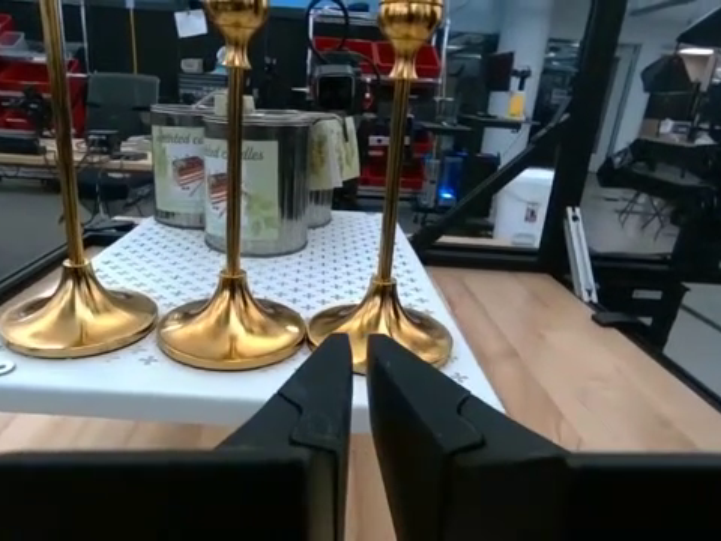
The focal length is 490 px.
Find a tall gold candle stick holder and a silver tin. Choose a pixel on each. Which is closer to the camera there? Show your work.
Tall gold candle stick holder: at (230, 331), depth ≈ 20.3 cm
Silver tin: at (177, 119), depth ≈ 36.4 cm
Comparison: 20.3 < 36.4
Closer: tall gold candle stick holder
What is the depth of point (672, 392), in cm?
45.9
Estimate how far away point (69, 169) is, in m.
0.201
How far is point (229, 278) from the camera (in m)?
0.209
